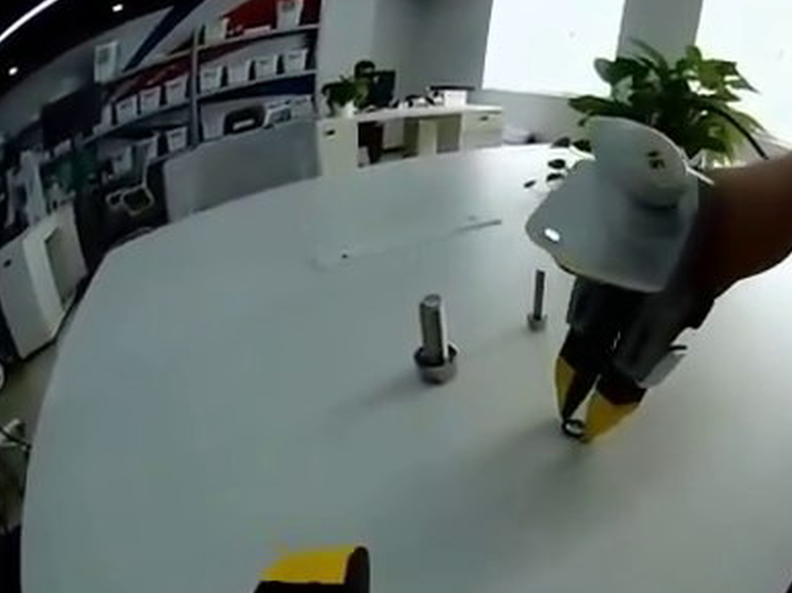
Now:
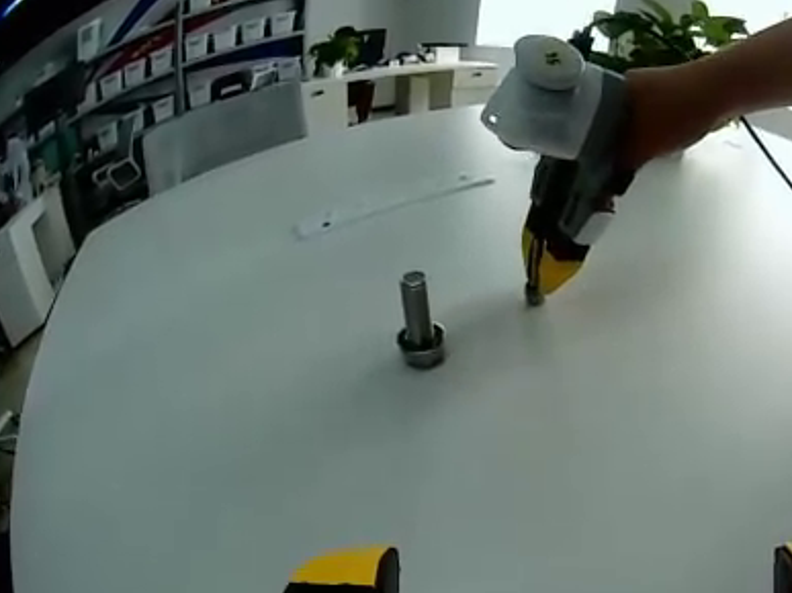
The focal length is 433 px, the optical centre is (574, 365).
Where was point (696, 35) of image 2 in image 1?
[691, 79]
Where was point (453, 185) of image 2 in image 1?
[462, 224]
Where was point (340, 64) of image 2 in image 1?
[351, 104]
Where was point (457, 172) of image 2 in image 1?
[466, 213]
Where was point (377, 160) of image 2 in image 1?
[390, 200]
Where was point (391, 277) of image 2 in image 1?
[408, 302]
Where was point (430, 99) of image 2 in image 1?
[438, 141]
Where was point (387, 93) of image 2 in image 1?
[397, 134]
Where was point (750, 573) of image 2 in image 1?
[740, 569]
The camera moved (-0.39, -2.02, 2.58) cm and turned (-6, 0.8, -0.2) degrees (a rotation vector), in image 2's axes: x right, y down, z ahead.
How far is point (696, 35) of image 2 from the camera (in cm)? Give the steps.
Same point in image 1: (691, 79)
Lens distortion: too large to triangulate
Depth ≈ 65.2 cm
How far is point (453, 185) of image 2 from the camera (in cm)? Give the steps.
Same point in image 1: (462, 224)
Lens distortion: too large to triangulate
Depth ≈ 56.6 cm
